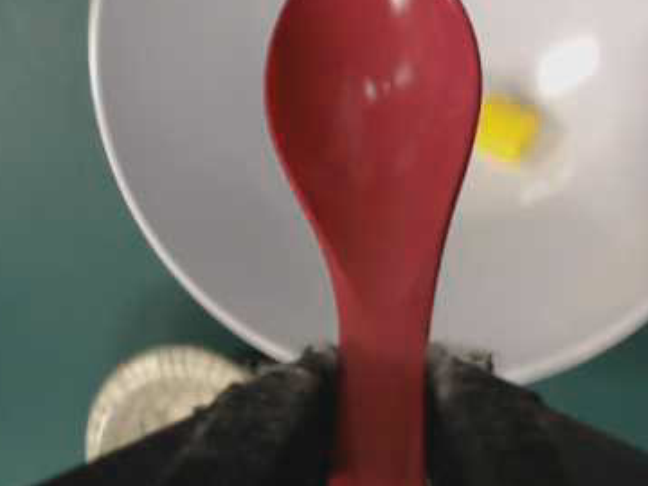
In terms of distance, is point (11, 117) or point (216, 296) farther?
point (11, 117)

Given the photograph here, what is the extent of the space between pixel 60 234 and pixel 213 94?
83mm

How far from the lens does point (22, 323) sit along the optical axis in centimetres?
35.9

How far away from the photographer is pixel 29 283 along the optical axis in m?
0.356

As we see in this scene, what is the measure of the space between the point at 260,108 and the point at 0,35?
0.090 meters

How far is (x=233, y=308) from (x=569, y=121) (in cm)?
10.1

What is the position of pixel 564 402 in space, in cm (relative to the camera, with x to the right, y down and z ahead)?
(6.8, 4.5, 32.4)

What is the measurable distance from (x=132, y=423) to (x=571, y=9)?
0.165 m

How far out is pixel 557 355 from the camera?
0.862 ft

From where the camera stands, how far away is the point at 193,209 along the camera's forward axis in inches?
11.13

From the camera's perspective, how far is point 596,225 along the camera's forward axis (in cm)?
28.8

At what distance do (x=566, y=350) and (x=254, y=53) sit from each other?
11.1 centimetres

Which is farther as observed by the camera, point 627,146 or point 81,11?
point 81,11

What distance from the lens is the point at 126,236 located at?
0.347m

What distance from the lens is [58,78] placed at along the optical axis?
1.130 feet

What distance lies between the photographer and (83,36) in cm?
34.1

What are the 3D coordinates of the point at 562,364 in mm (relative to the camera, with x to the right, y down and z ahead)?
(54, 27, 261)

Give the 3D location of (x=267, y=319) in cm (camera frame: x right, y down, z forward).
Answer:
(-1.3, 1.8, 27.5)

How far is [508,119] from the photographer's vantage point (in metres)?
0.283

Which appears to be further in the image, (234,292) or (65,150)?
(65,150)
